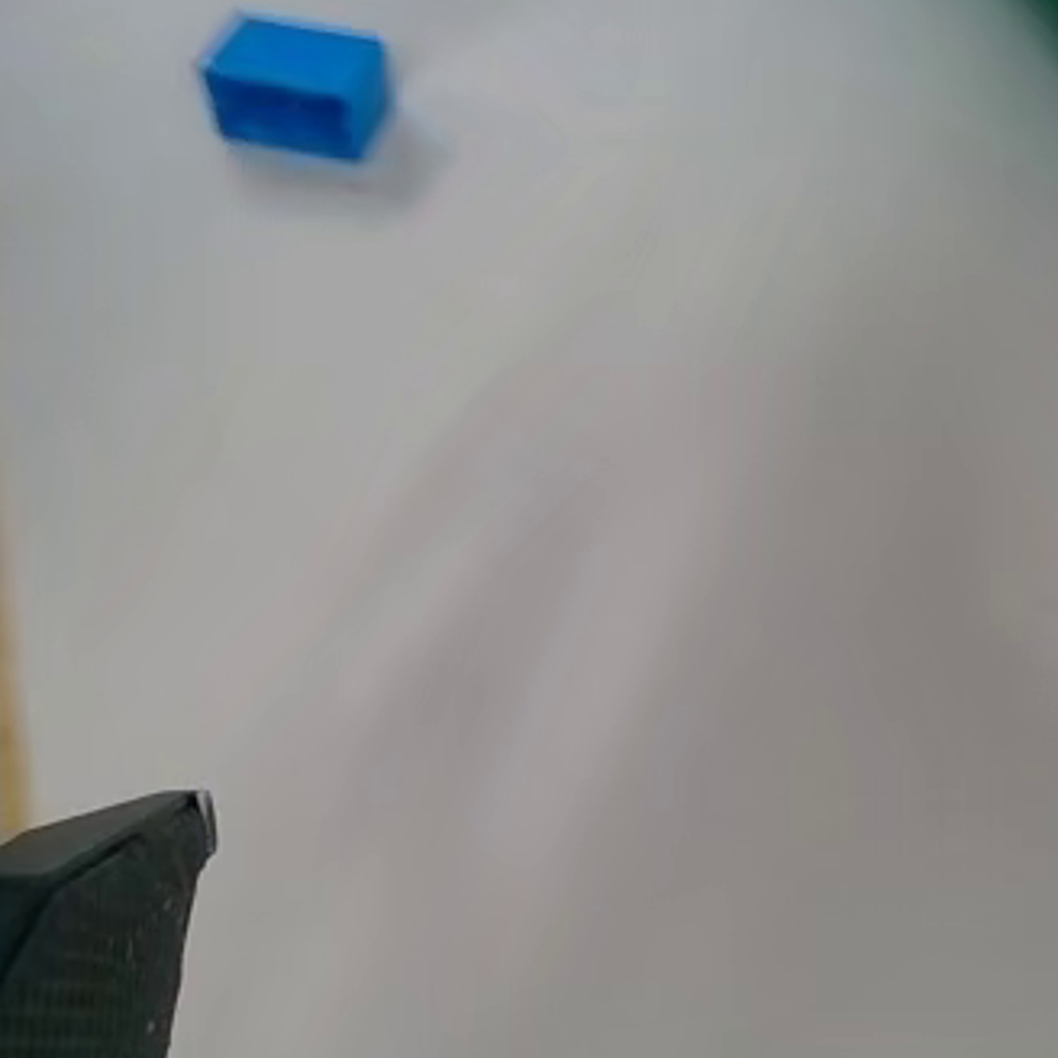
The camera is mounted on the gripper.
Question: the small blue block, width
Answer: About 0.023 m

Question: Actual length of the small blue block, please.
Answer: About 0.035 m

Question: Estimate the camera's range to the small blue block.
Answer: About 0.241 m

